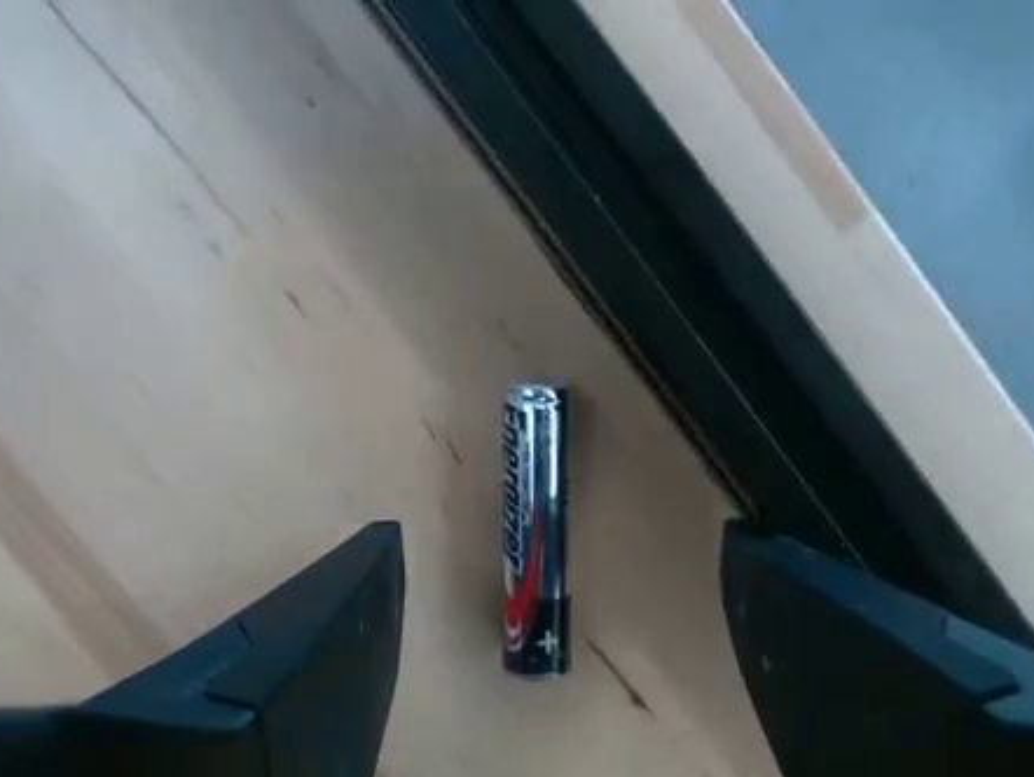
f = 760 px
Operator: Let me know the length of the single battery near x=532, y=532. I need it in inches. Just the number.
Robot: 1.7
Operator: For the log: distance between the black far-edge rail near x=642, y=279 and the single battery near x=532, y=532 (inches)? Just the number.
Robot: 1.5
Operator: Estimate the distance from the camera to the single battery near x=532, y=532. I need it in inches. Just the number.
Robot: 4.4
